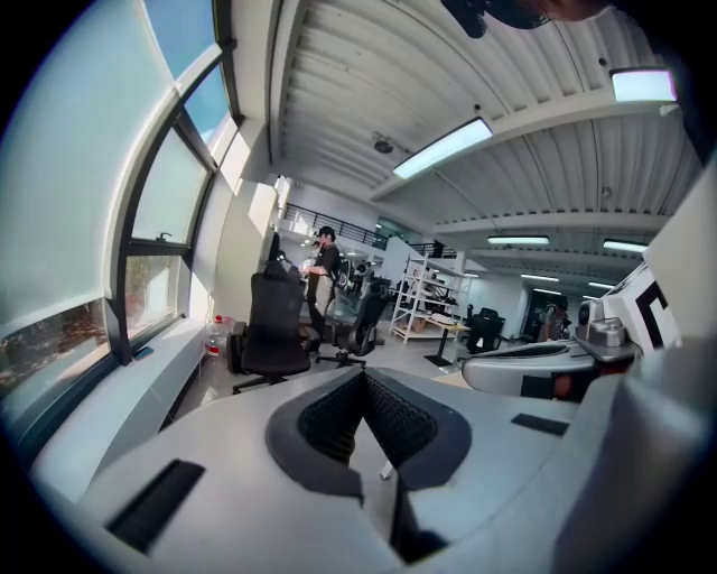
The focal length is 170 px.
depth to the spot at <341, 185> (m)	2.672
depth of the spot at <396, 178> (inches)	89.2
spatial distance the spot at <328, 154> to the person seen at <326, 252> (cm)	151.5
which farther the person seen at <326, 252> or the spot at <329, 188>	spot at <329, 188>
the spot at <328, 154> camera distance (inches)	82.4
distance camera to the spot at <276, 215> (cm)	176.9
